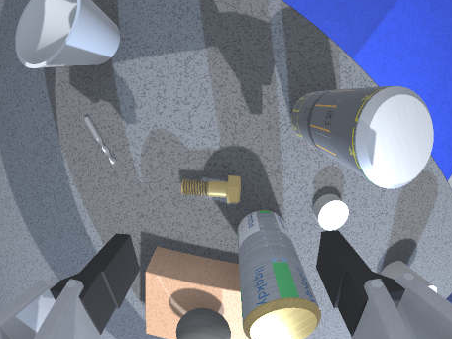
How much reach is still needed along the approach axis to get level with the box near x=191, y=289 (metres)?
Around 0.081 m forward.
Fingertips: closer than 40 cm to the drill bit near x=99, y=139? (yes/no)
yes
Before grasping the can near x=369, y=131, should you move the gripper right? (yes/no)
yes
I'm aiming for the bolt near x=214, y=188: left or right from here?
left
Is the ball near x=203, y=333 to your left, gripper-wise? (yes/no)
yes
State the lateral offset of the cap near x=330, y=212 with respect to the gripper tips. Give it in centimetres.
My estimate is 10.1 cm to the right.
